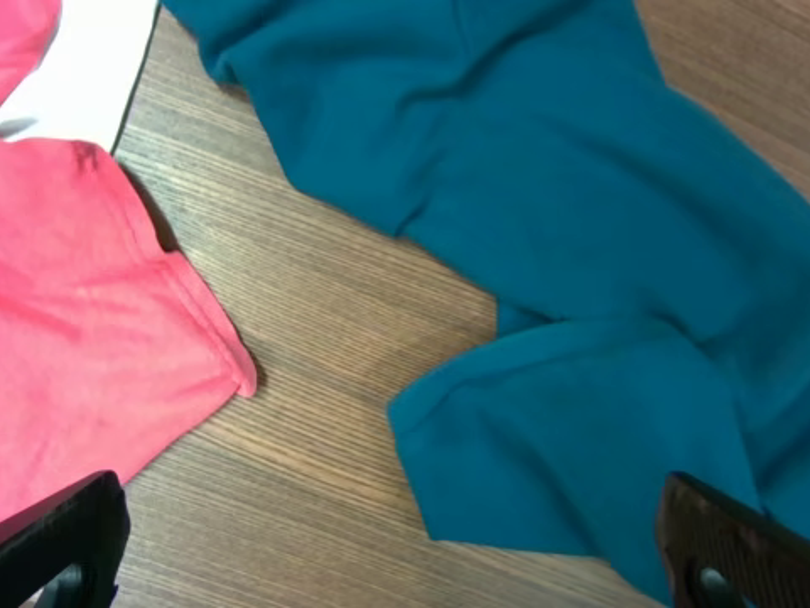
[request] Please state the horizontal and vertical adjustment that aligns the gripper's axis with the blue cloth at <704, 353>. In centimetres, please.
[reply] In the gripper's own frame, pointing the fingers straight at the blue cloth at <704, 353> calls for a shift of 16.2 cm right and 7.6 cm down.
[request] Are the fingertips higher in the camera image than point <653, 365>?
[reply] No.
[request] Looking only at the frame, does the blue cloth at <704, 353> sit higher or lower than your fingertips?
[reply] In the frame, the blue cloth at <704, 353> appears higher than the fingertips.
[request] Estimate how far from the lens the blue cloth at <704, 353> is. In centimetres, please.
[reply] The blue cloth at <704, 353> sits about 28.5 cm away.
